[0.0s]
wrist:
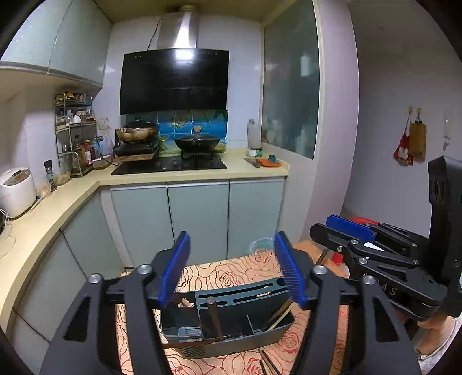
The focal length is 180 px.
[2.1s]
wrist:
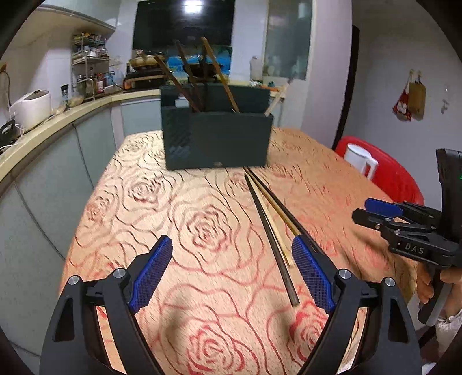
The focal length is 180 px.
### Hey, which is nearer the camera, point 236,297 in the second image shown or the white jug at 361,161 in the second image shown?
point 236,297 in the second image shown

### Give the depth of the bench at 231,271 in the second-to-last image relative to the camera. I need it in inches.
19.0

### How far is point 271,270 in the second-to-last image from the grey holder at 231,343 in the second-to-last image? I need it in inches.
12.0

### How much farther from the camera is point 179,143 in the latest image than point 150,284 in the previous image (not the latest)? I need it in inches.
9.5

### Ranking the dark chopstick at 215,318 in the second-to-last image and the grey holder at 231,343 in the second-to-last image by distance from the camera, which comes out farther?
grey holder

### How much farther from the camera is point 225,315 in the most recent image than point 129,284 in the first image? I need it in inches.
3.0

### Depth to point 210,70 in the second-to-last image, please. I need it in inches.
44.5

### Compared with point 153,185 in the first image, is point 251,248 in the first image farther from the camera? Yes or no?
Yes.

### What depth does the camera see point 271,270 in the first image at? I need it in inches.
19.1

